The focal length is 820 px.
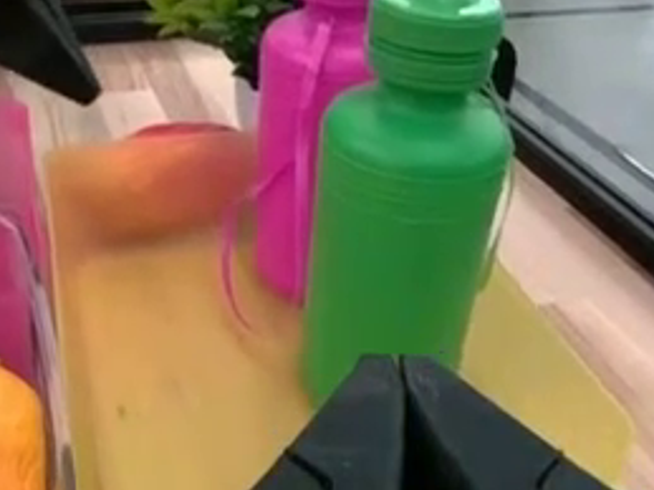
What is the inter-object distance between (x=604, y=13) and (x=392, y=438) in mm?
4075

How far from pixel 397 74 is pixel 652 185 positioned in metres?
2.356

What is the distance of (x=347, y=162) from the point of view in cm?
30.4

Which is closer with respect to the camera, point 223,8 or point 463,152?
point 463,152

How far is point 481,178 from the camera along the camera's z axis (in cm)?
29.4

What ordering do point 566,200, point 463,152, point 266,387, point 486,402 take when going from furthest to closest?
point 566,200, point 266,387, point 463,152, point 486,402

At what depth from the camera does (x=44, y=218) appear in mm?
367

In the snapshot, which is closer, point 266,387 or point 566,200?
point 266,387

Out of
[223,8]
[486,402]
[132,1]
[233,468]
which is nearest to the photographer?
[486,402]

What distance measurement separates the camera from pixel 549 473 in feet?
0.233

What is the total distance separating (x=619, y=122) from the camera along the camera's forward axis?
110.70 inches

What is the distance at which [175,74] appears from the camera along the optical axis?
0.671 m

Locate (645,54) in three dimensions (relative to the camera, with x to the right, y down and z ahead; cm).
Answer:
(131.1, -78.5, 337.9)

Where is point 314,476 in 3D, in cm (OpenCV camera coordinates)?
(-0.1, 2.0, 7.0)

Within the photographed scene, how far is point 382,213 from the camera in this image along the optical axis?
0.985 ft

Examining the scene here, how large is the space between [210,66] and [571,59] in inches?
112.40

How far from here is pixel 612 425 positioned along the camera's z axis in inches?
11.39

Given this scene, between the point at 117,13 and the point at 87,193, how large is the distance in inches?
14.53

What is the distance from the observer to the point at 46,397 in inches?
10.11

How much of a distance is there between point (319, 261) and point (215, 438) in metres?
0.089

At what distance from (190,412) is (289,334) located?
0.233 feet

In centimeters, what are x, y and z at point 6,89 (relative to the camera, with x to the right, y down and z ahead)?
(-24.5, -11.9, 62.2)

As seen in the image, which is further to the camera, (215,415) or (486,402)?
(215,415)
